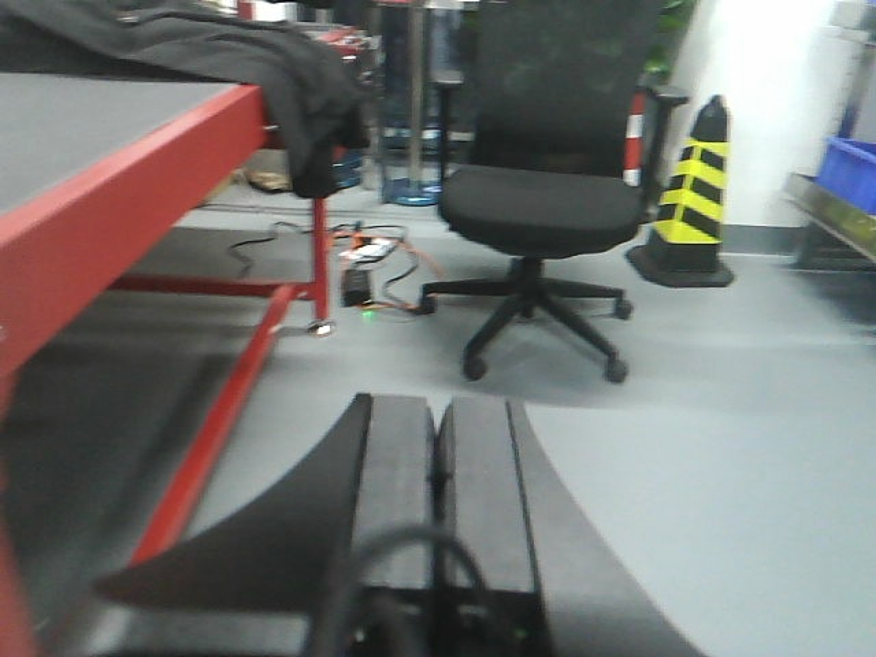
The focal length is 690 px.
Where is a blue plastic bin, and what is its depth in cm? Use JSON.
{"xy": [846, 174], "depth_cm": 209.4}
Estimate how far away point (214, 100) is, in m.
0.95
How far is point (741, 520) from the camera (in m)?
1.34
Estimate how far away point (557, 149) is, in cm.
189.8
